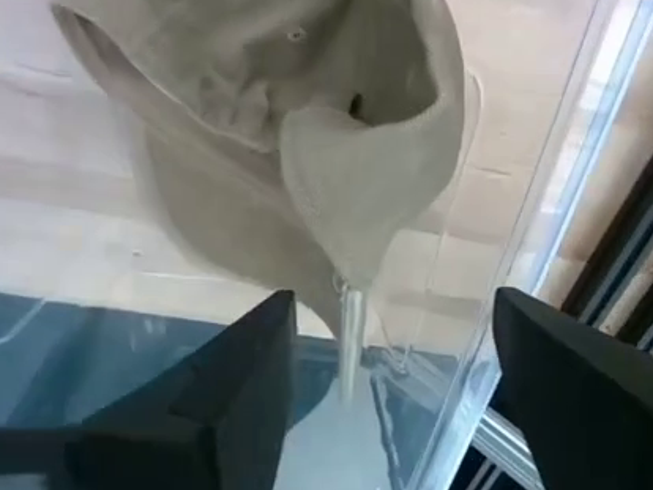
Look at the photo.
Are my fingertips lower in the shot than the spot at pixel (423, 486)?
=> no
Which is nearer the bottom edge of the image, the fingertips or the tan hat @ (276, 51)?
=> the fingertips
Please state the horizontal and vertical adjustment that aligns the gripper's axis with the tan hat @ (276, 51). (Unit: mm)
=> 48 left, 50 up
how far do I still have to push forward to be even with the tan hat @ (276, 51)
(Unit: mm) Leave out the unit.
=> 153
